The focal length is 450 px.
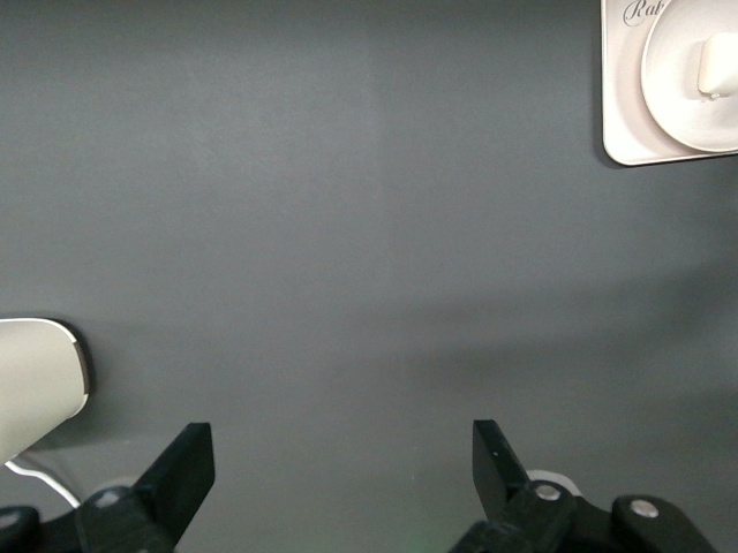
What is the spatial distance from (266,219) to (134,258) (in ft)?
0.57

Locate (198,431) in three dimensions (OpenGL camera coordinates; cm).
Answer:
(-5.6, -4.8, -14.3)

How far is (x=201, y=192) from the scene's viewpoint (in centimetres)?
53.9

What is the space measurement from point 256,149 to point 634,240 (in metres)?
0.48

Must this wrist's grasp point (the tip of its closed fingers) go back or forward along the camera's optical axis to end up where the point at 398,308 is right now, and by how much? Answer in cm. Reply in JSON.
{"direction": "forward", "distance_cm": 40.6}

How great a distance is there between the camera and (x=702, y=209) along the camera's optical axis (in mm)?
556

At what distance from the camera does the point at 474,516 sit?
0.63m

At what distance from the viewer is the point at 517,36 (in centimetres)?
51.4

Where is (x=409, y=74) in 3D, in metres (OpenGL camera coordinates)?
(0.044, 0.242, -0.519)

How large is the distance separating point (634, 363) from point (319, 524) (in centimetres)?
48.5

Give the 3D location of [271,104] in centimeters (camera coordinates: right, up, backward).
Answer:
(-11.9, 20.8, -52.2)

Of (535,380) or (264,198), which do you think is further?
(535,380)

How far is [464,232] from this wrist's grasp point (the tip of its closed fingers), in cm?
42.8

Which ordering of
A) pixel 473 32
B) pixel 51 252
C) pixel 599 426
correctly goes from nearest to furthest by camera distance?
pixel 473 32, pixel 51 252, pixel 599 426

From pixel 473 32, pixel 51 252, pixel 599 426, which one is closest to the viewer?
pixel 473 32

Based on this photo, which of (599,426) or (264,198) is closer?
(264,198)

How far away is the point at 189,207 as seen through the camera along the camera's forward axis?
542 millimetres

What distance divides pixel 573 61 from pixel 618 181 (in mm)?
153

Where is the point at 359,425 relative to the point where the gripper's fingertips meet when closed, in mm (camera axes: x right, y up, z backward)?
(-8, -132, -435)

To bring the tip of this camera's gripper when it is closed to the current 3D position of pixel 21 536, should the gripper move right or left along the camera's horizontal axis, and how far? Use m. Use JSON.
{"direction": "left", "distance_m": 0.064}

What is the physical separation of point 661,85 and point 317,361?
0.54 metres

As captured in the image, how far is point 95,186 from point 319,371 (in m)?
0.36

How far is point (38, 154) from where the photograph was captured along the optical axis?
0.53 meters

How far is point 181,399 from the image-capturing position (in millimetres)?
587

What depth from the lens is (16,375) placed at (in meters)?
0.46

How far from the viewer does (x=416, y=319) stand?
0.57 metres
